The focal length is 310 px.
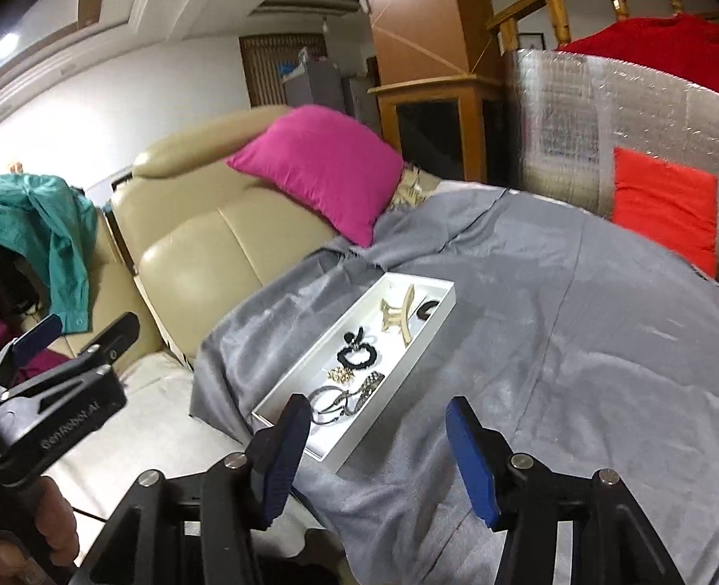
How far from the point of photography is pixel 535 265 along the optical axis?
0.602m

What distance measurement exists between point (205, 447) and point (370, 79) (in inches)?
214.20

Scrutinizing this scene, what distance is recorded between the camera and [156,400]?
1.539ft

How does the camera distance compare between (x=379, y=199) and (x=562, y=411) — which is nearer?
(x=562, y=411)

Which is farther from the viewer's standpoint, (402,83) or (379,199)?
(402,83)

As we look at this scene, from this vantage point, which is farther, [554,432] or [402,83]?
[402,83]

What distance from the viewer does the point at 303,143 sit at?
2.151 ft

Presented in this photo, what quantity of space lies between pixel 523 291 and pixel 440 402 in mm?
293

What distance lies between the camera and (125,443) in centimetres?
36.3

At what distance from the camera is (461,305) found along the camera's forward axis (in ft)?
1.670

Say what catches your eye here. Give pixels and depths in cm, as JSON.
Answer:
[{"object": "grey cloth", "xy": [546, 317], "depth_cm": 45.0}, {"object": "beige leather sofa", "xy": [204, 246], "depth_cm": 62.1}]

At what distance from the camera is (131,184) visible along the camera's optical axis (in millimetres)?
630

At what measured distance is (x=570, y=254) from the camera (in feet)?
1.912

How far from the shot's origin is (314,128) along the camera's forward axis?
2.267ft

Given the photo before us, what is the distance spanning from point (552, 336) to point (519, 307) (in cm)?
8.3

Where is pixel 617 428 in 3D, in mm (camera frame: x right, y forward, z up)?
(315, 252, -158)

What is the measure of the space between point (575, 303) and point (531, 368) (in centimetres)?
21.1

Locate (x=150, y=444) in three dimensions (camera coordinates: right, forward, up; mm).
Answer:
(-339, 368, -231)
